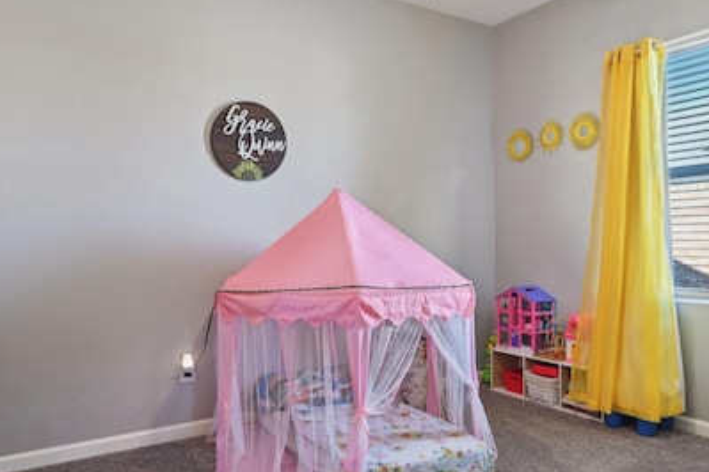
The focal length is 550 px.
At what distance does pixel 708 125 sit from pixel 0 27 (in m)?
4.07

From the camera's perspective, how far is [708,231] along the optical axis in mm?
3327

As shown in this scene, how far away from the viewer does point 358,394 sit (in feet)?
8.04

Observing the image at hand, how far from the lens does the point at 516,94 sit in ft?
14.9

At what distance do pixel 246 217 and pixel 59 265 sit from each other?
1.10 m

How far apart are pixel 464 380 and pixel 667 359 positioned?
1383mm

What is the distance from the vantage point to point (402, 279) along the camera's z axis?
2633 mm

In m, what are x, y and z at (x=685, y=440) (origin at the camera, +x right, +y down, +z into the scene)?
(1.98, 1.23, 3.22)

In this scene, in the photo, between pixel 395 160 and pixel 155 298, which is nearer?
pixel 155 298

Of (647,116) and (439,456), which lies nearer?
(439,456)

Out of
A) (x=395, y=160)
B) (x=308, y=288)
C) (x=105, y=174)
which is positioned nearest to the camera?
(x=308, y=288)

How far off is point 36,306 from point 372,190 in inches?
90.1

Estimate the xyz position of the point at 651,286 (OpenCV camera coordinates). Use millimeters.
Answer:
(1821, 309, 3293)

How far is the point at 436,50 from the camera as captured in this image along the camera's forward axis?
14.5ft

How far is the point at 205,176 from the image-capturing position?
345 cm

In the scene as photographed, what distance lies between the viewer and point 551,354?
3.97 meters

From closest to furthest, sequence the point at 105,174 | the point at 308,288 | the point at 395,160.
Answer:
1. the point at 308,288
2. the point at 105,174
3. the point at 395,160

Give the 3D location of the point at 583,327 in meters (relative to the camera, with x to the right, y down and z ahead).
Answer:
(1.55, 0.62, 3.64)

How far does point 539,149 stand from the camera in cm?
432

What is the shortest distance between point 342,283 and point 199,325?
52.0 inches

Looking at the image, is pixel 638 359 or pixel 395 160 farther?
pixel 395 160

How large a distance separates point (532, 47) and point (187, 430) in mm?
3818

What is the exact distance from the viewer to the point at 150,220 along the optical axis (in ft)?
10.7
